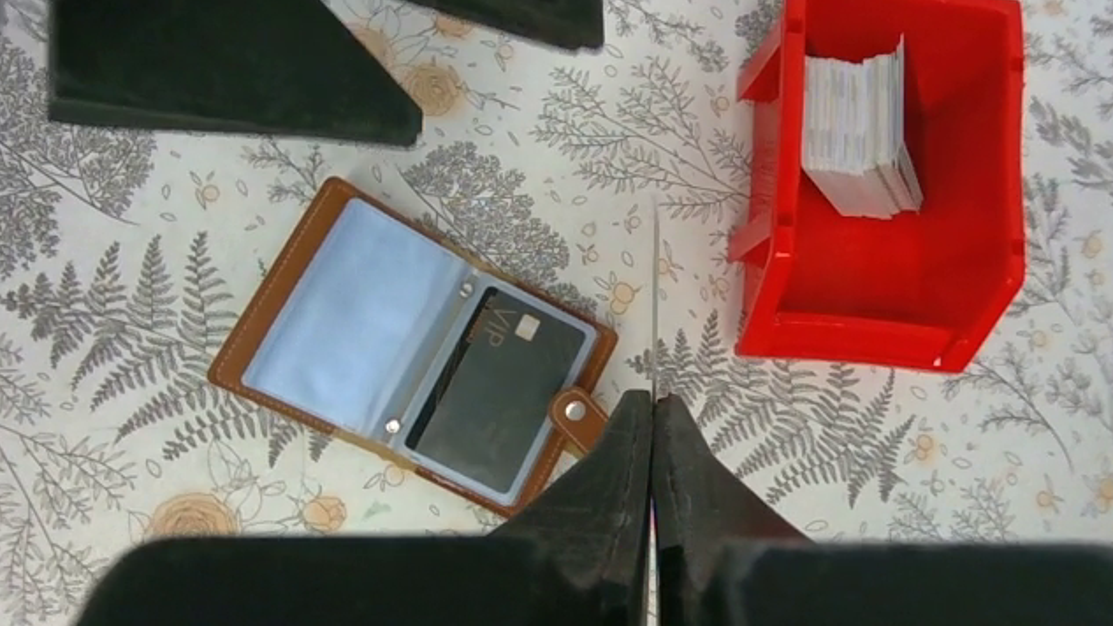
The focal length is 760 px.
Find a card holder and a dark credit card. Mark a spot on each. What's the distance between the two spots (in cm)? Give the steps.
Card holder: pixel (384, 334), depth ~ 34.8 cm
Dark credit card: pixel (503, 378), depth ~ 36.2 cm
Offset across the image ~ 5.6 cm
Depth offset = 36.2 - 34.8 = 1.4 cm
Total distance = sqrt(offset across the image**2 + depth offset**2) = sqrt(5.6**2 + 1.4**2) = 5.8 cm
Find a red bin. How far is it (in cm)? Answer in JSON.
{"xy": [871, 291], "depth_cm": 41.4}
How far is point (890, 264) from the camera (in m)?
0.42
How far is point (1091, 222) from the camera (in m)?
0.45
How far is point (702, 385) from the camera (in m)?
0.39
